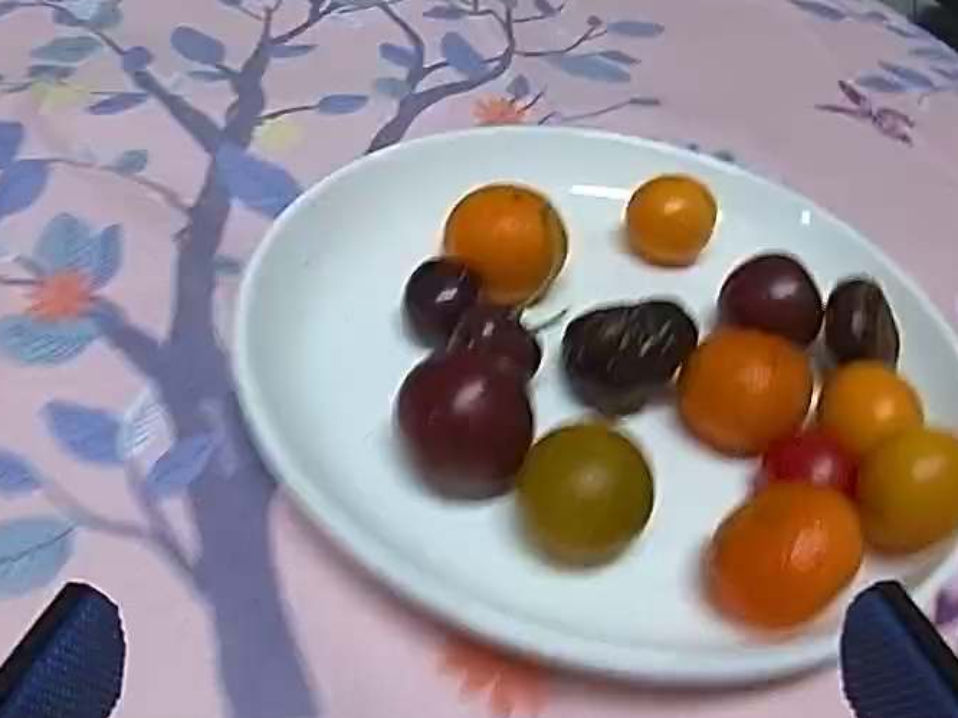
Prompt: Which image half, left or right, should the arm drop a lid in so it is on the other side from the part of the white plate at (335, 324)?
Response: Right

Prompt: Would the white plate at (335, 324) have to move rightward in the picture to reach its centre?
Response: Yes

